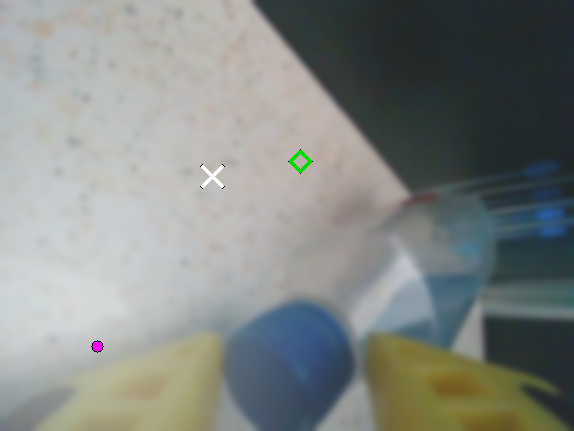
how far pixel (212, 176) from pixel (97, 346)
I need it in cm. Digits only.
5.9
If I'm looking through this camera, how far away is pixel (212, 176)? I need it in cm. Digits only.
11.6
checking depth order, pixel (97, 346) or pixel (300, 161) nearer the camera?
pixel (97, 346)
